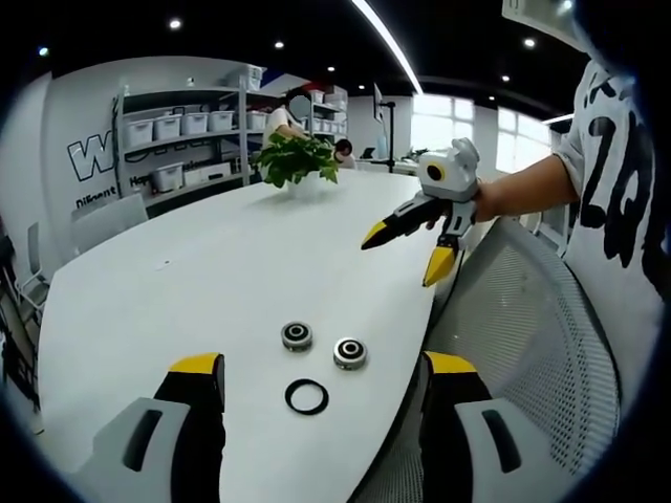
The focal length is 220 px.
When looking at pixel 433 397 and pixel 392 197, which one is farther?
pixel 392 197

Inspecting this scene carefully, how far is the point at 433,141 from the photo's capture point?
436.4 cm

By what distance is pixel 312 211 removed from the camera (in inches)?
31.23

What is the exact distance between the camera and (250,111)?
219.4 cm

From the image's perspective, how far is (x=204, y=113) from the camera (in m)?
1.61

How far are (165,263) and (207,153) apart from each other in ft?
8.23

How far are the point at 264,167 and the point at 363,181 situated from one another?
0.71 metres

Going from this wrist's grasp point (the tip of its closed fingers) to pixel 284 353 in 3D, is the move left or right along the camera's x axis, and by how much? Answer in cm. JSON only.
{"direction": "left", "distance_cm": 6.5}

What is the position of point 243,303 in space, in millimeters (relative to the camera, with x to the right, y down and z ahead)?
(-150, 80, 352)

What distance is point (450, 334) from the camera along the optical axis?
27.6 centimetres

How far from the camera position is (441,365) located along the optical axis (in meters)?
0.09

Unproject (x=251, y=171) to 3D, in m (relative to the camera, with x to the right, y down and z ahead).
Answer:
(-0.983, -1.030, 2.442)

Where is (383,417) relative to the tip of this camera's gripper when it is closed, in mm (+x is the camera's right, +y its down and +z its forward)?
(51, 114, 72)

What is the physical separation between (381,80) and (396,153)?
1941 mm

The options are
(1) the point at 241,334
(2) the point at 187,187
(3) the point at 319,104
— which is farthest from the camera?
(3) the point at 319,104

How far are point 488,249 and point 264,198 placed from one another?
3.064 feet

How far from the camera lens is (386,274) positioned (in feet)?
1.42

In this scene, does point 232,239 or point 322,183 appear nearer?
point 232,239

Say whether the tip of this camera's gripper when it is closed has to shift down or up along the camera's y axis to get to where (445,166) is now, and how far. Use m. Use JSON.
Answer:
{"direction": "up", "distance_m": 0.170}

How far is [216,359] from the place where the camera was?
91 millimetres

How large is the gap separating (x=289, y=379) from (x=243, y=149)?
8.384 ft

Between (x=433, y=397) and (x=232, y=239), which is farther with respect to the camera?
(x=232, y=239)

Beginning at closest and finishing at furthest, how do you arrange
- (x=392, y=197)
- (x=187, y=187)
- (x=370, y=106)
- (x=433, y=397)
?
(x=433, y=397) < (x=392, y=197) < (x=187, y=187) < (x=370, y=106)

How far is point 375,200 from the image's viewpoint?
92.7 cm

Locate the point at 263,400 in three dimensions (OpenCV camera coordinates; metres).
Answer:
(-0.077, 0.162, 0.203)

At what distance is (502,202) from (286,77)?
4.14 m

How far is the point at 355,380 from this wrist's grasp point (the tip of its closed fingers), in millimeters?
149
